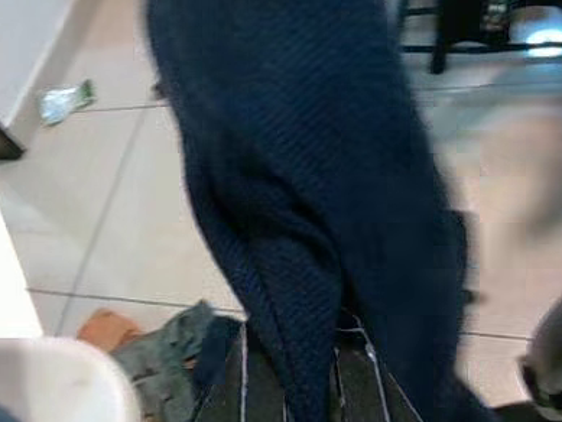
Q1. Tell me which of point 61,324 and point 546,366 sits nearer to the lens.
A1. point 546,366

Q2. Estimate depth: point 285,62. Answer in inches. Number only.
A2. 3.6

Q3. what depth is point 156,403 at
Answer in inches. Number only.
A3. 37.8

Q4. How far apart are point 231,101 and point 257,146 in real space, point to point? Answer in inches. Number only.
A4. 0.4

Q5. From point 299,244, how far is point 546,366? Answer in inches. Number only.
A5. 21.7

